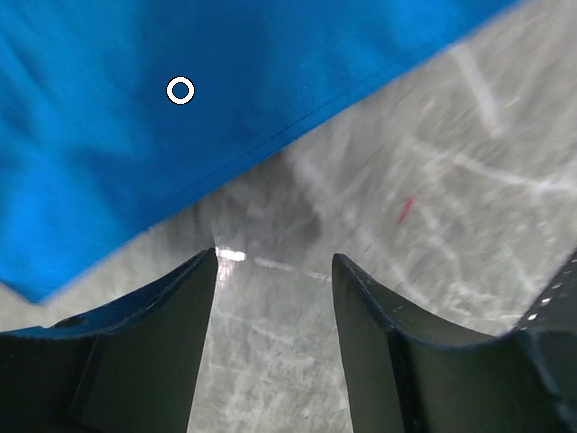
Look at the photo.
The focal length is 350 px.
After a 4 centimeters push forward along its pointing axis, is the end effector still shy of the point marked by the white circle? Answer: no
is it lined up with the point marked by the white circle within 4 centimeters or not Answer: no
